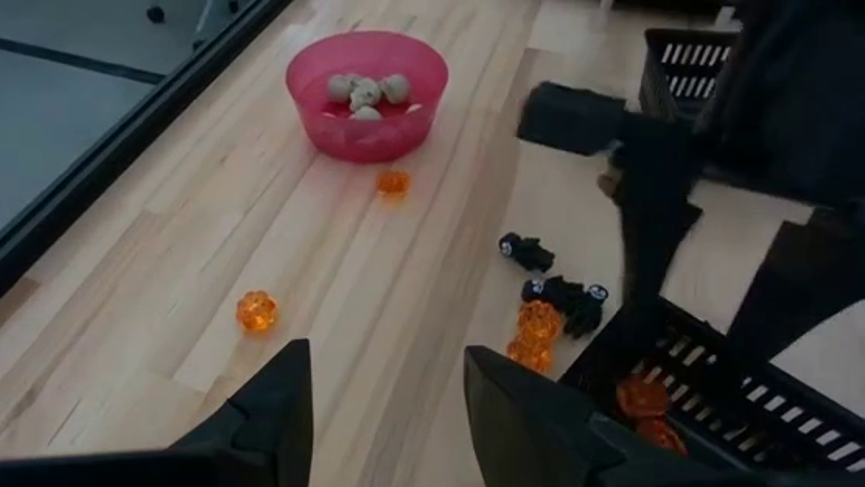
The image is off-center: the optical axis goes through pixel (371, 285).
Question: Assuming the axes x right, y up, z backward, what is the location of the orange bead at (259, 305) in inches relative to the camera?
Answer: (-2.5, -0.5, -11.3)

